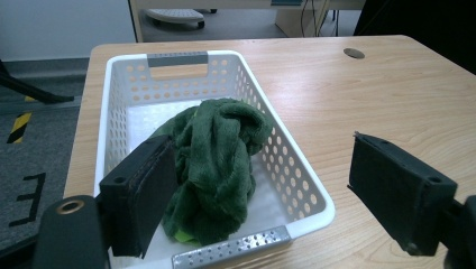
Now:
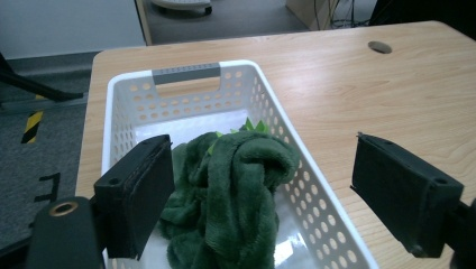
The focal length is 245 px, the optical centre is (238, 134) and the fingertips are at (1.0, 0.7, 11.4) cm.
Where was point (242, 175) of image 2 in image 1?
[221, 125]
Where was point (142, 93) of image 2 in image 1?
[136, 74]
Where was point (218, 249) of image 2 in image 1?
[198, 183]
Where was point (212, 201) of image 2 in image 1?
[195, 146]
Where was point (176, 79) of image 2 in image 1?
[168, 63]
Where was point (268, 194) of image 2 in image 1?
[244, 146]
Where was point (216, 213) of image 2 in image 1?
[198, 155]
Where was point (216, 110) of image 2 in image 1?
[203, 96]
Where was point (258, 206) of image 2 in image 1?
[234, 151]
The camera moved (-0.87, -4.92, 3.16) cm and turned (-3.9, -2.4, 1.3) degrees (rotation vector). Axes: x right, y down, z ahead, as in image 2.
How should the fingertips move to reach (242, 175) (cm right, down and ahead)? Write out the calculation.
In image 1: (221, 125)
Lens distortion: small
Without the rotation = (221, 125) rotated by (3.9, 2.4, -1.3) degrees = (231, 109)
Shift in y = 109 - 175 = -66 px
Pixels from centre = 109 - 134 = -25 px
Depth = (focal length * move down - pixels from centre * move ahead) / shift = (245 * (-4.92) - (-25) * 3.16) / (-66) = (-1205.4 - (-79)) / (-66) = -1126.4 / (-66) = 17.1 cm
Right of the camera = (x - centre x) * depth / focal length = (242 - 238) * 17.1 / 245 = 0.3 cm
Down from the camera = (y - centre y) * depth / focal length = (175 - 134) * 17.1 / 245 = 2.9 cm
Offset = (right, down, depth) - fingertips = (0.3, 2.9, 17.1) - (1.0, 0.7, 11.4) = (-0.7, 2.2, 5.7) cm
Between the fingers? no
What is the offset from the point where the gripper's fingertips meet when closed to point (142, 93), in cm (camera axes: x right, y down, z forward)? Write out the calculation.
In image 1: (136, 74)
Lens distortion: small
Without the rotation = (136, 74) rotated by (3.9, 2.4, -1.3) degrees = (145, 59)
Shift in y = 59 - 93 = -34 px
Pixels from centre = 59 - 134 = -75 px
Depth = (focal length * move down - pixels from centre * move ahead) / shift = (245 * (-4.92) - (-75) * 3.16) / (-34) = (-1205.4 - (-237)) / (-34) = -968.4 / (-34) = 28.5 cm
Right of the camera = (x - centre x) * depth / focal length = (142 - 238) * 28.5 / 245 = -11.2 cm
Down from the camera = (y - centre y) * depth / focal length = (93 - 134) * 28.5 / 245 = -4.8 cm
Offset = (right, down, depth) - fingertips = (-11.2, -4.8, 28.5) - (1.0, 0.7, 11.4) = (-12.2, -5.5, 17.1) cm
Between the fingers? no
